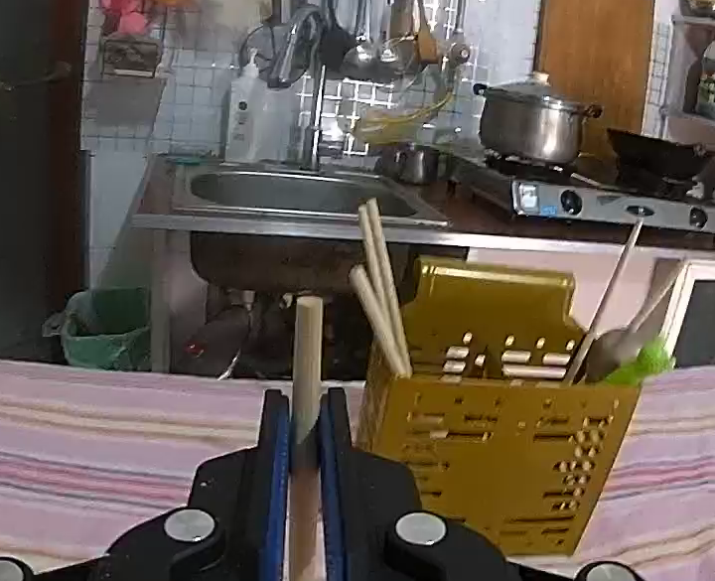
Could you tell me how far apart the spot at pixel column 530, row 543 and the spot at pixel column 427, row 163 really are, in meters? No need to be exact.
I'd say 1.27 m.

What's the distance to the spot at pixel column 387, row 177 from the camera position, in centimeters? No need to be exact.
The camera is 152 cm from the spot at pixel column 387, row 177.

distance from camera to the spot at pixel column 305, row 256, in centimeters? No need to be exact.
About 113 cm.

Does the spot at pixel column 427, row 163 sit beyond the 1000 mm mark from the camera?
yep

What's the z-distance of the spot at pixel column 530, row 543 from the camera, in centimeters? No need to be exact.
The depth is 36 cm.

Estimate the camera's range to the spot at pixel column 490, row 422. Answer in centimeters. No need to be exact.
Roughly 32 cm from the viewpoint.

